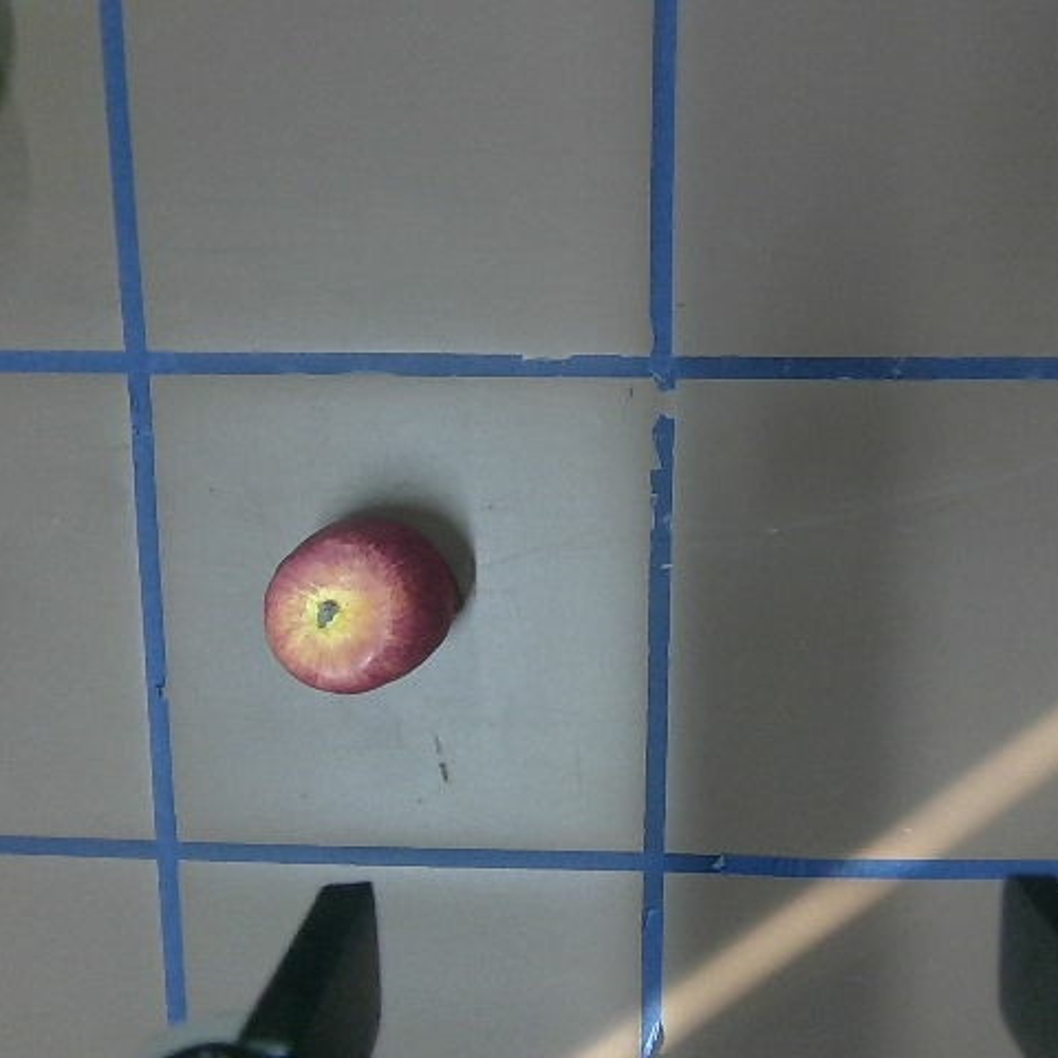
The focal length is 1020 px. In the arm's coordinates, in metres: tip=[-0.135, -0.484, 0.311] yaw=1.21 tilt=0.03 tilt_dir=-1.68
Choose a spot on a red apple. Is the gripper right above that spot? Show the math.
Red apple: pixel (358, 607)
Where the gripper would land: (653, 574)
Offset right in the picture ≈ -0.122 m
Offset up in the picture ≈ -0.001 m
Picture right, in the arm's axes = (cos(yaw), sin(yaw)) = (cos(1.21), sin(1.21)) = (0.353, 0.936)
Picture up, in the arm's axes = (-sin(yaw), cos(yaw)) = (-0.936, 0.353)
Move = offset right × picture right + offset up × picture up = -0.122 × (0.353, 0.936) + (-0.001) × (-0.936, 0.353) = (-0.042, -0.115) m
Goal = tip + move = (-0.135, -0.484) + (-0.042, -0.115) = (-0.177, -0.599) m
Length of the move = √((-0.042)² + (-0.115)²) = 0.122 m
Lined up (within 0.02 m)? 0.122 ≥ 0.02, so no
